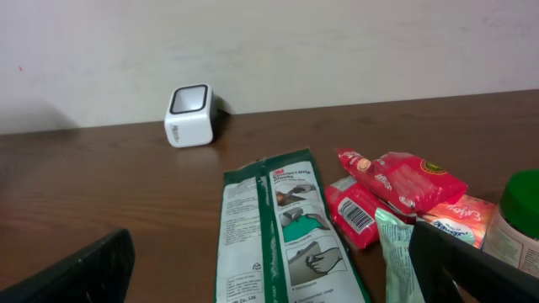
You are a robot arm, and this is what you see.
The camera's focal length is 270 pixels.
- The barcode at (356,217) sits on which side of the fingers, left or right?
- My answer: right.
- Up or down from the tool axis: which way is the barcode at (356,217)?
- In gripper coordinates, the vertical direction toward the barcode at (356,217) is down.
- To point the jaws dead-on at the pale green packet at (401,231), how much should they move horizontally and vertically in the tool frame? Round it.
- Shift 12 centimeters to the right and 9 centimeters down.
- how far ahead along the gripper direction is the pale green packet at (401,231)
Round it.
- About 12 centimeters.
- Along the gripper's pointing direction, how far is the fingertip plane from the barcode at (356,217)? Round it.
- 15 centimeters from the fingertips.
